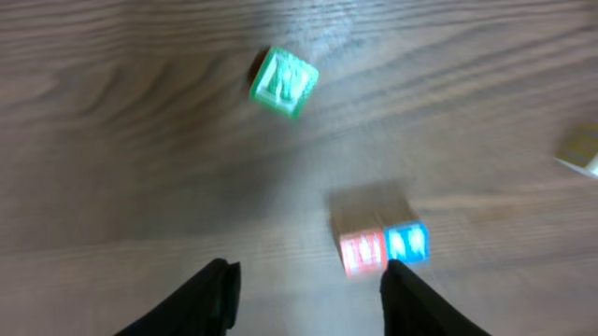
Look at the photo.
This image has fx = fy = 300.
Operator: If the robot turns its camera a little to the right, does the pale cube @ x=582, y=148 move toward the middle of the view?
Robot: Yes.
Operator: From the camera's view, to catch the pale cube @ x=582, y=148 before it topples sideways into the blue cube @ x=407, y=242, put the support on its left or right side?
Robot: Left.
